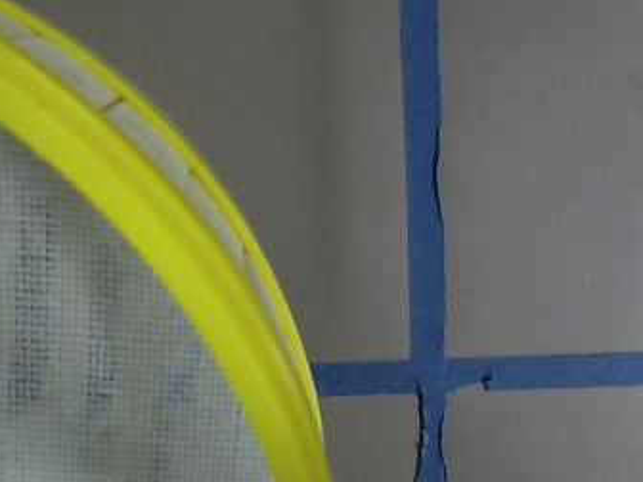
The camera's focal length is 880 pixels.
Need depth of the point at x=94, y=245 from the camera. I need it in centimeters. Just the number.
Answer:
15.2
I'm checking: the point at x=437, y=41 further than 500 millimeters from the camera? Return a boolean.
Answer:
false
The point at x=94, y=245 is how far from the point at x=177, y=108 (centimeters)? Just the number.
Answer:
8.5
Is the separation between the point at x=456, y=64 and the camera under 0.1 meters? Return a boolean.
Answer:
false
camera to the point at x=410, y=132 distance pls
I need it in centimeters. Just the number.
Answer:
23.6
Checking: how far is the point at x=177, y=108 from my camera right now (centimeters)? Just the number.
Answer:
23.0
